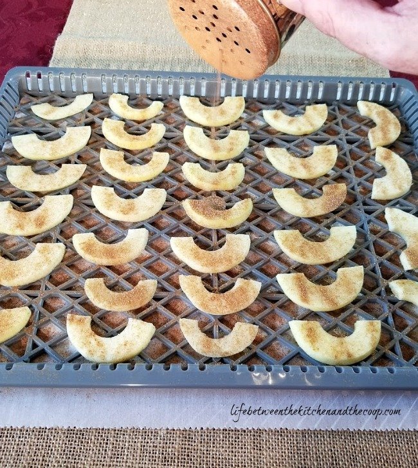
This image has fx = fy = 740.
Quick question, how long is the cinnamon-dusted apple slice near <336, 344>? ~2.5 inches.
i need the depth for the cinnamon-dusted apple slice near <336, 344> ~22.3 inches.
